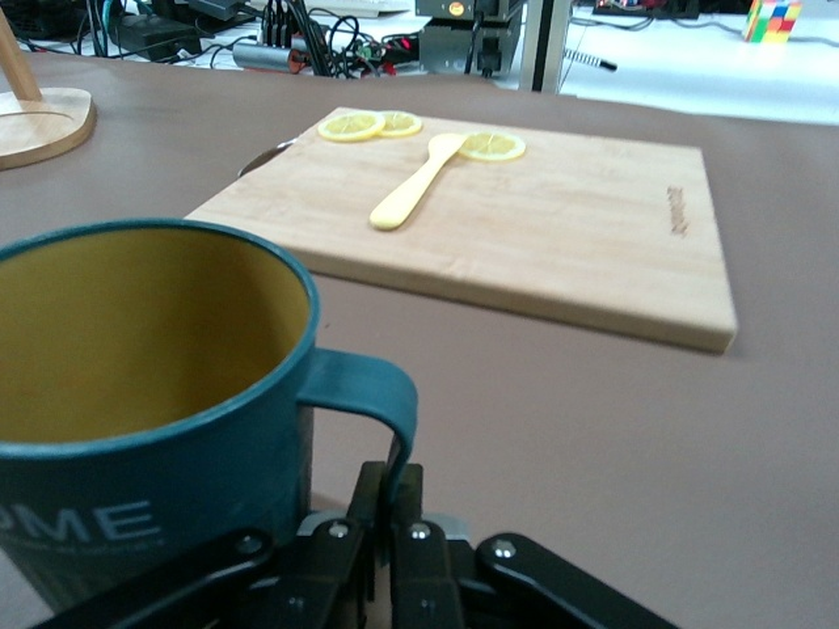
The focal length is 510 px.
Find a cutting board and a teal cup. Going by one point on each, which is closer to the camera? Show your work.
Cutting board: at (590, 232), depth ≈ 31.3 cm
Teal cup: at (164, 370), depth ≈ 14.9 cm
Compare the depths: 14.9 < 31.3
Answer: teal cup
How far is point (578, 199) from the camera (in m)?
0.347
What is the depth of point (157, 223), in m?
0.129
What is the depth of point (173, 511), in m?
0.091
